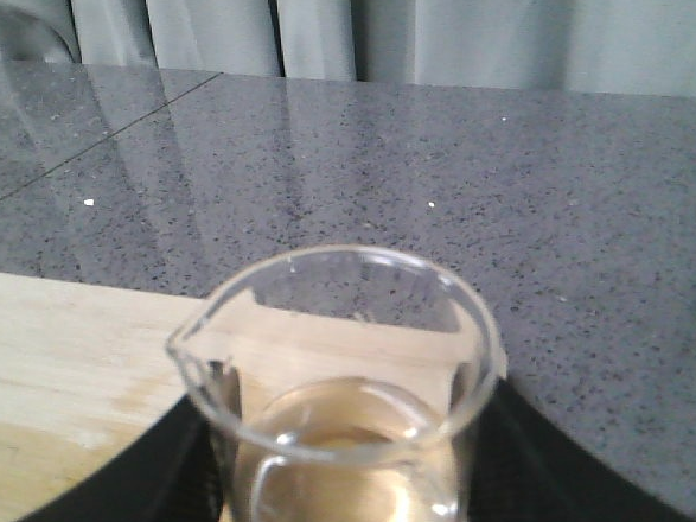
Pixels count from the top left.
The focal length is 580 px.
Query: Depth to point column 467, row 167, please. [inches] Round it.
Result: Looks like 13 inches.
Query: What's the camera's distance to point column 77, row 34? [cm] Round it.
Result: 54 centimeters.
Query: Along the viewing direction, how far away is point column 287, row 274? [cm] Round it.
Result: That's 12 centimeters.
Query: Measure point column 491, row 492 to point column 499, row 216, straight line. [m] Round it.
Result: Estimated: 0.19 meters.
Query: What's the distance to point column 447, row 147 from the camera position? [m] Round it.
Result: Approximately 0.35 meters.
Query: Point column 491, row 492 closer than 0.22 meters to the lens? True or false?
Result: True
